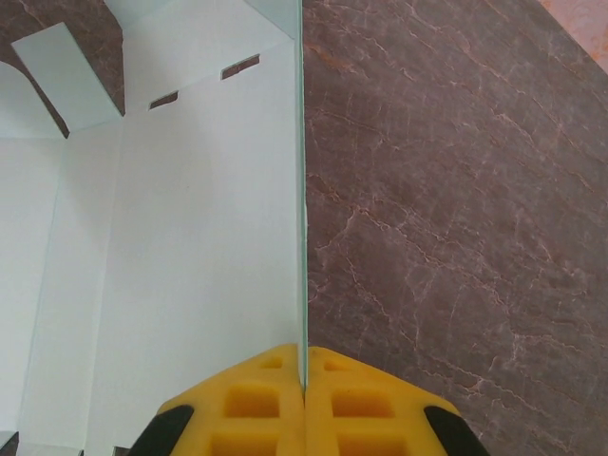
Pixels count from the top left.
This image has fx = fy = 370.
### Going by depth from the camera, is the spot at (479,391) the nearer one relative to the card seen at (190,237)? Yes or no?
No

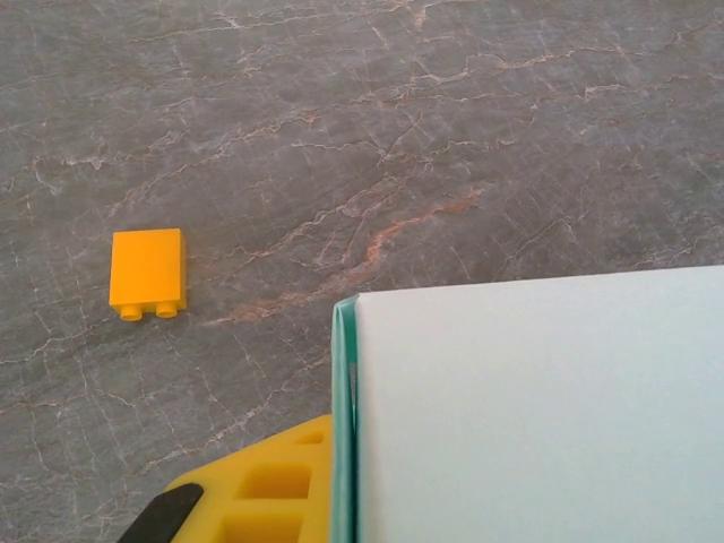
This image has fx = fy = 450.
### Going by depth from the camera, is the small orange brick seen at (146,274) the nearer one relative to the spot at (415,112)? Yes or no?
Yes

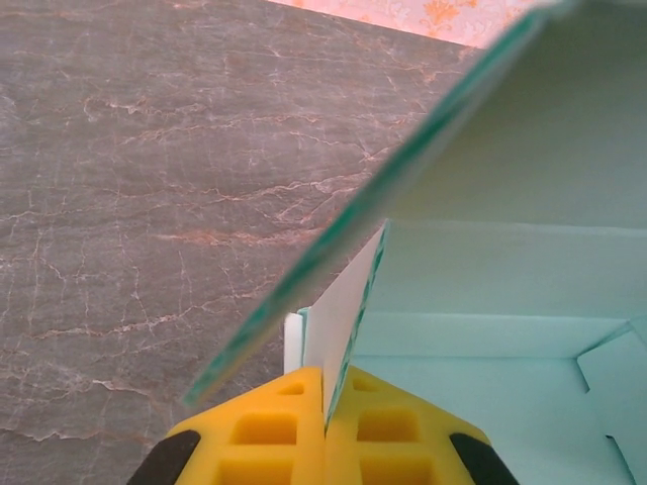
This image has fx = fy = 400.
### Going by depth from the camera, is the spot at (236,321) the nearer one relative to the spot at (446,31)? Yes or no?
Yes

